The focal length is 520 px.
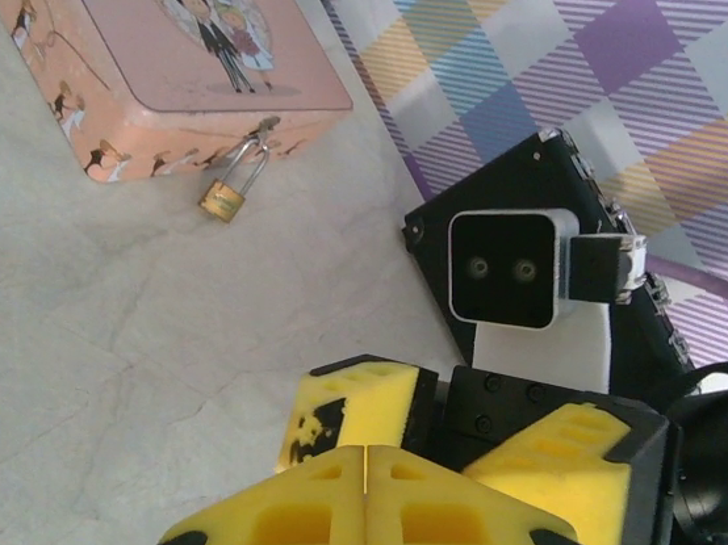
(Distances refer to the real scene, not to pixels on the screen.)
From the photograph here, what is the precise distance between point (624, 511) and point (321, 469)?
68 millimetres

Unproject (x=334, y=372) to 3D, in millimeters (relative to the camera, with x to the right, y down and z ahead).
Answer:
(-10, 33, 169)

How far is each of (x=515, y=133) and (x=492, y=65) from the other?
97 millimetres

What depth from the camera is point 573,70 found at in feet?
2.109

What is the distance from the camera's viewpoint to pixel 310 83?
465 mm

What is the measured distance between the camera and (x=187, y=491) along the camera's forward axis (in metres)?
0.319

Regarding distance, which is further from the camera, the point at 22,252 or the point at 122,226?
the point at 122,226

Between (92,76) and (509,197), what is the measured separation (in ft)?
1.260

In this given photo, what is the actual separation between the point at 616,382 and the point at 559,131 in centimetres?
25.2

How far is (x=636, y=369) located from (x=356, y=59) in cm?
59.7

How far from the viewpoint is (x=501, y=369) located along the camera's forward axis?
19.6 centimetres

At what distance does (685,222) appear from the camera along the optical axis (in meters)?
0.609

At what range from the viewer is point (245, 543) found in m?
0.061

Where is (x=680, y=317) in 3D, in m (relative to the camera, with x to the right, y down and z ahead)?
(0.386, 0.055, 0.626)

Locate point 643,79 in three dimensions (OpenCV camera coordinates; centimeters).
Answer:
(32.7, -22.6, 60.3)

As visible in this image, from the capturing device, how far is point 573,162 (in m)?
0.498

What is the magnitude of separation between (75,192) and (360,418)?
0.974 feet

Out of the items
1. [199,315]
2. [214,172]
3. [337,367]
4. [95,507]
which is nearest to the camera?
[337,367]

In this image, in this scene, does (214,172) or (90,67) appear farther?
(214,172)

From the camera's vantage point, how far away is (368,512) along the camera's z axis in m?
0.066

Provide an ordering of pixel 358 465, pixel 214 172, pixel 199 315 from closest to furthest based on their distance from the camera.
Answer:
pixel 358 465, pixel 199 315, pixel 214 172

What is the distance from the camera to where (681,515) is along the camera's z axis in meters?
0.197

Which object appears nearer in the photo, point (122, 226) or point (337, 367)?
point (337, 367)
